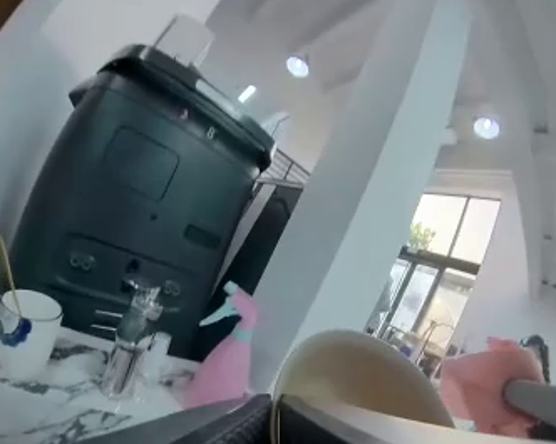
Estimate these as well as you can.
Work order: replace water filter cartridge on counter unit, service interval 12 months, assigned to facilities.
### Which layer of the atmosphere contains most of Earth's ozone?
The stratosphere

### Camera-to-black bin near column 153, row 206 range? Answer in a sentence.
It's roughly 57 cm from the lens.

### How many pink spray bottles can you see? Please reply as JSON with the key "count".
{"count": 1}

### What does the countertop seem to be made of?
It looks like white marble, or a marble-patterned surface, with dark veins.

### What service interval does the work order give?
12 months

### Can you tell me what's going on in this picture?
A tilted view from a gripper shows a pale bowl up close, with a pink spray bottle, a white mug and a large dark machine on a marble-look counter in a bright, high-ceilinged room.

